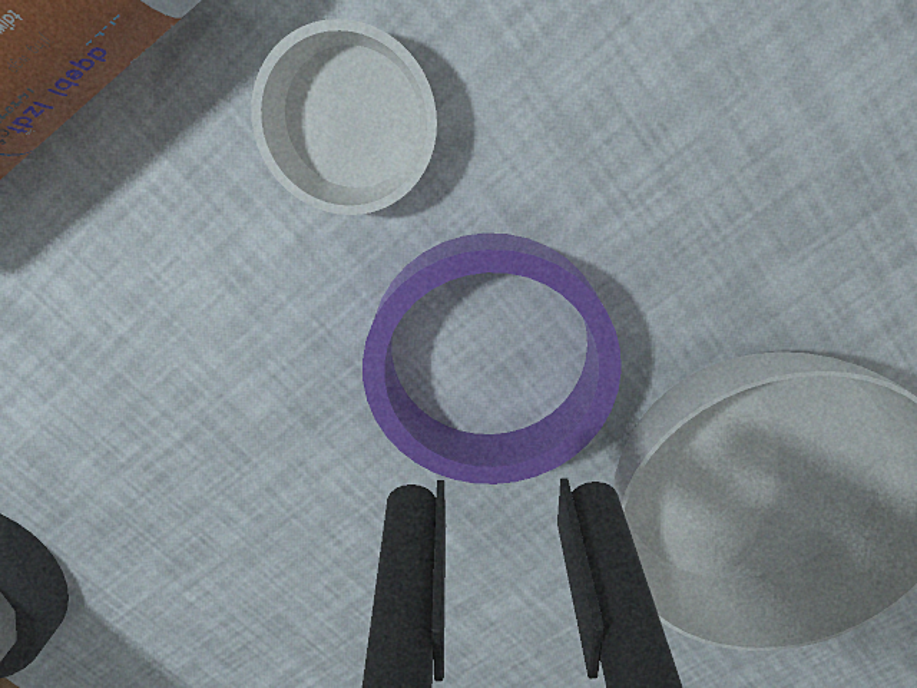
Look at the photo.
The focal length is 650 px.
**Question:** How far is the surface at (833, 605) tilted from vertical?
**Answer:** Approx. 7°

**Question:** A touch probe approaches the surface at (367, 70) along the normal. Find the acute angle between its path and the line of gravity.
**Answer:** Approx. 0°

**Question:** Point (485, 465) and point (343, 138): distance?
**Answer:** Approx. 0.13 meters

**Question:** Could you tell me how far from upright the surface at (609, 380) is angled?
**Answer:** Approx. 90°

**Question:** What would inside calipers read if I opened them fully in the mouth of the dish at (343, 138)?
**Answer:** Approx. 0.05 meters

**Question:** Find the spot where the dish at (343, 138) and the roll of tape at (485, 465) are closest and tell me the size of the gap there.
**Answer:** Approx. 0.02 meters

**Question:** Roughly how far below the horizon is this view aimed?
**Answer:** Approx. 67°

